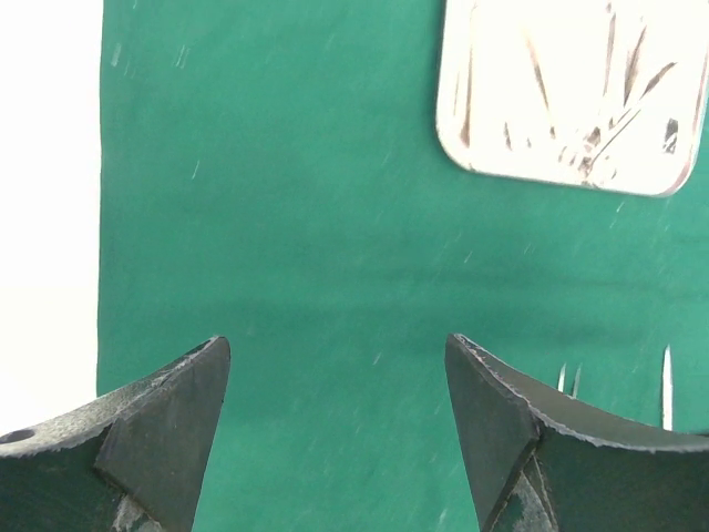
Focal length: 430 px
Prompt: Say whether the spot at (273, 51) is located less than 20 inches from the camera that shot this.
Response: Yes

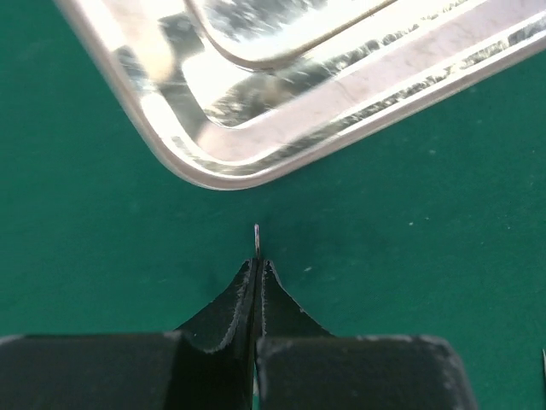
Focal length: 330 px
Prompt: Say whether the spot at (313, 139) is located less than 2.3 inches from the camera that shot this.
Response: No

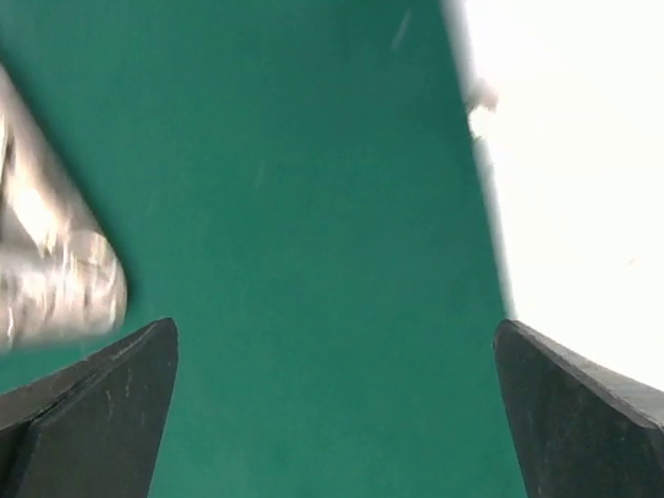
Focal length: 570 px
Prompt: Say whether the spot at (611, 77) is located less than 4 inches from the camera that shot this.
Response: No

